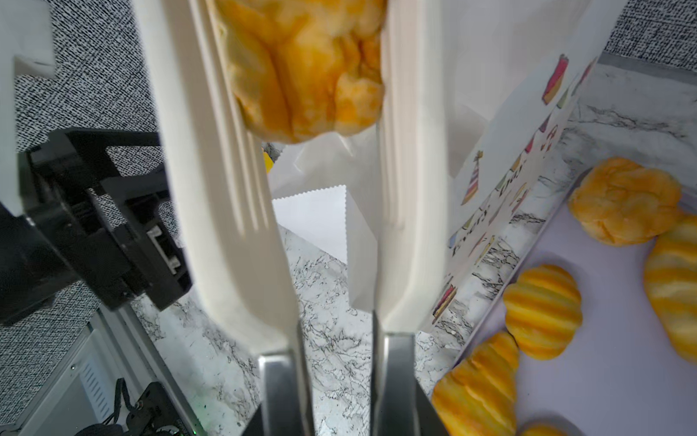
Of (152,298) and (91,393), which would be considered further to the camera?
(91,393)

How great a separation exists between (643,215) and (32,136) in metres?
0.741

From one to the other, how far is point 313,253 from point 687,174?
45.3 cm

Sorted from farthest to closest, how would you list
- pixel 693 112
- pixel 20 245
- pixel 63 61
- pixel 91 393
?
pixel 91 393 > pixel 63 61 > pixel 693 112 > pixel 20 245

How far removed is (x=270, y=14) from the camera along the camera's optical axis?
0.209 feet

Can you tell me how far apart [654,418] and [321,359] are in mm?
340

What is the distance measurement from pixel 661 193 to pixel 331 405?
0.415 metres

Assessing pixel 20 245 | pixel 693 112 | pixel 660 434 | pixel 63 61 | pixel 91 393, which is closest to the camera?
pixel 20 245

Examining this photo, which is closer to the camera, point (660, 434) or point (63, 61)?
point (660, 434)

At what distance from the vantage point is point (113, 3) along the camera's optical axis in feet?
1.313

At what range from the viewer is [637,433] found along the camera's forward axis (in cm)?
26.8

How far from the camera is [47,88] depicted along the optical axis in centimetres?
39.1

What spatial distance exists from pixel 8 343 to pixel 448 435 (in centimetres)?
74.5

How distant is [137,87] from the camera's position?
1.526 feet

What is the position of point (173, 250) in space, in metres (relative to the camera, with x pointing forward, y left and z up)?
(0.164, 0.098, -0.017)

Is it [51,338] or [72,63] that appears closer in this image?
[72,63]

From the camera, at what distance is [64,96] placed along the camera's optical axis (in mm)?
407

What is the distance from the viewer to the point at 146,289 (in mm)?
152

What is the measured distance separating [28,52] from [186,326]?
1.482 ft

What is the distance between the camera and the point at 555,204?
0.352 m

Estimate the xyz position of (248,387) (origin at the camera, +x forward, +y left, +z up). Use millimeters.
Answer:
(413, 142, -225)

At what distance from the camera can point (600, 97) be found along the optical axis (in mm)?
375

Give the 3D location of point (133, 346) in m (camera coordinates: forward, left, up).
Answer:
(0.508, 0.376, -0.210)
